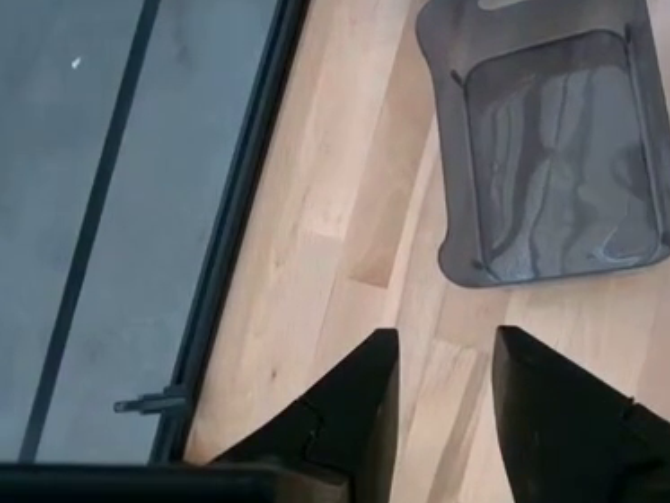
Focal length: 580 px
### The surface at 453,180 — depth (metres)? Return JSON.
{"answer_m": 0.4}

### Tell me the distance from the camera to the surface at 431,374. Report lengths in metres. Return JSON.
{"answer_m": 0.4}

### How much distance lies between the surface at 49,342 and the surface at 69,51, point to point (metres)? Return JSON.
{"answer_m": 1.0}

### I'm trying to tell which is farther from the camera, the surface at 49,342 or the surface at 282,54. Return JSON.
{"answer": "surface at 49,342"}

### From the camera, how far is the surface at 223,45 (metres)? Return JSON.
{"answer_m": 1.8}

